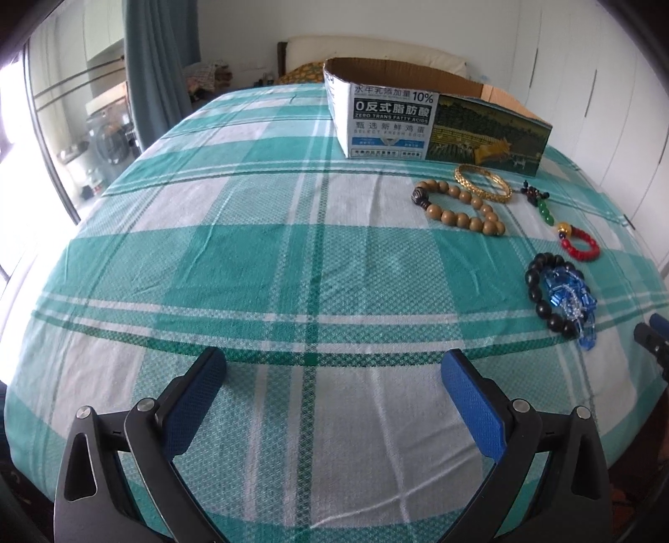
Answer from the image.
What depth would a depth sensor at the camera report for the surface at x=150, y=280?
A) 5.6cm B) 8.9cm C) 14.2cm
Answer:
C
What depth would a depth sensor at the camera report for the surface at x=404, y=312?
A) 9.0cm B) 4.2cm C) 13.2cm D) 6.1cm
Answer:
C
What depth would a depth sensor at the camera report for the surface at x=384, y=258?
A) 31.1cm B) 15.7cm
Answer:
B
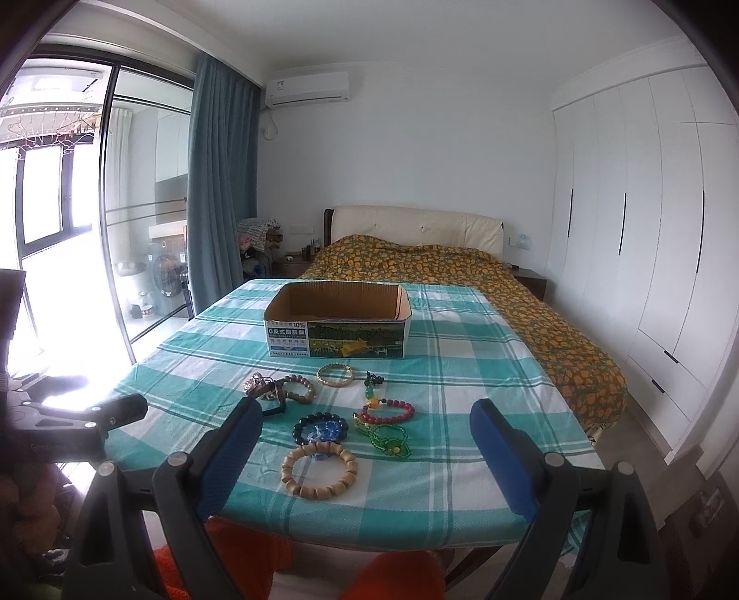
What depth would a depth sensor at the camera report for the surface at x=429, y=215?
A) 444.1cm B) 248.5cm
Answer:
B
What depth would a depth sensor at the camera report for the surface at x=321, y=516?
A) 25.4cm B) 48.8cm
Answer:
A
What depth would a depth sensor at the camera report for the surface at x=311, y=457?
A) 23.0cm B) 48.2cm C) 33.3cm D) 69.7cm
Answer:
C
